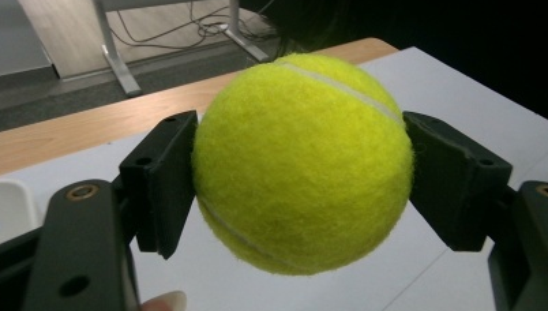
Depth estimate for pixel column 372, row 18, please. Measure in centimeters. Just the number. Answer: 151.3
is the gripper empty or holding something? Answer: it's holding a tennis ball between its two jaws.
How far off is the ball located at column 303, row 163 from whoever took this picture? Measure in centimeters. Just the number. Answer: 7.4
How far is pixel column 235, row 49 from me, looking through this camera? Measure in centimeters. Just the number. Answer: 203.5
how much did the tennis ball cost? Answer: i can't tell what it cost from the photo.
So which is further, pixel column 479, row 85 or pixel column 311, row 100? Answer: pixel column 479, row 85
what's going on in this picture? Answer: a black two-jawed gripper is holding a yellow-green tennis ball over a white-covered table, with a fingertip visible near the bottom and some cables on the floor behind.
